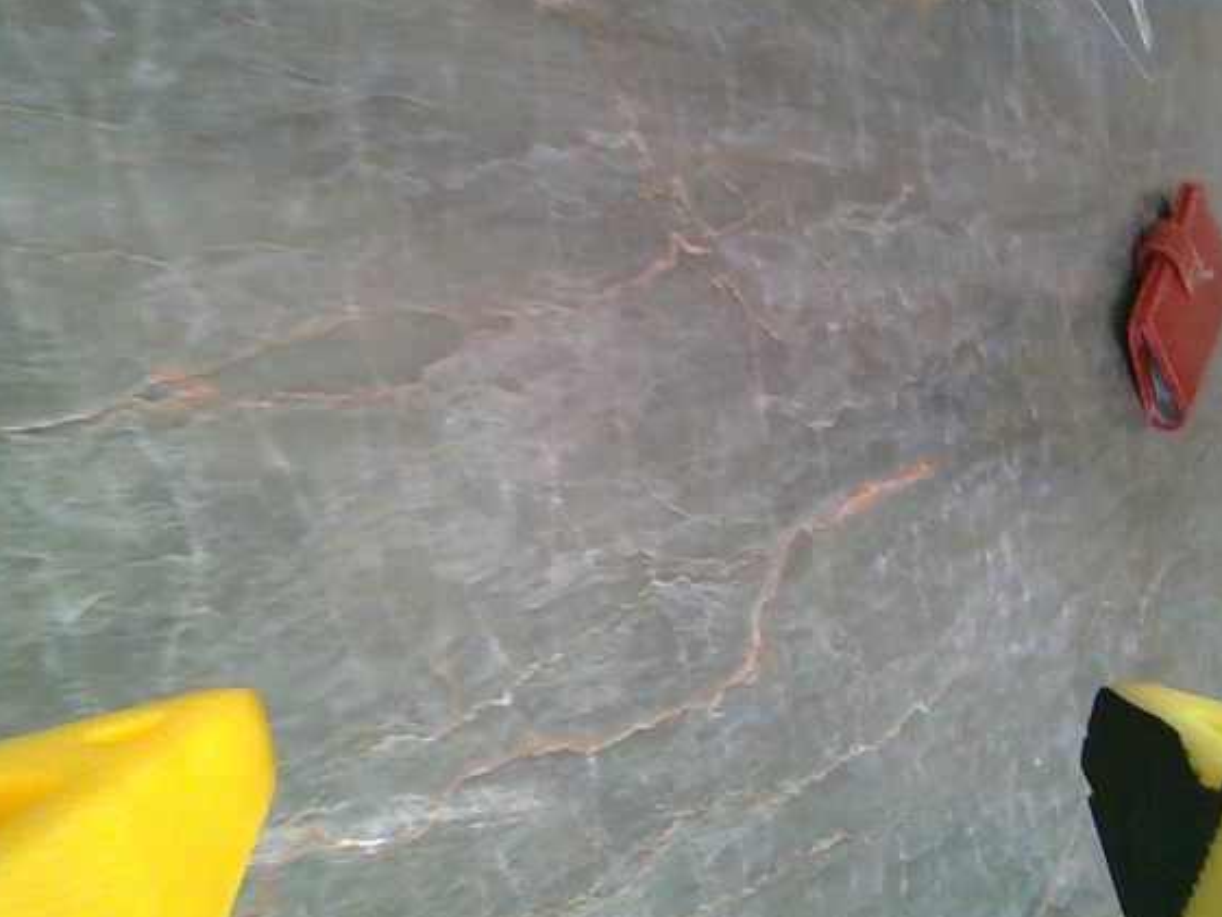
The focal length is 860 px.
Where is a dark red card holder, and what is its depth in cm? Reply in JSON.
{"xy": [1188, 269], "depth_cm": 40.9}
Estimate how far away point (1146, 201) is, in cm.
41.5
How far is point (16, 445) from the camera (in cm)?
14.1
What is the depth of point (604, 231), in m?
0.21
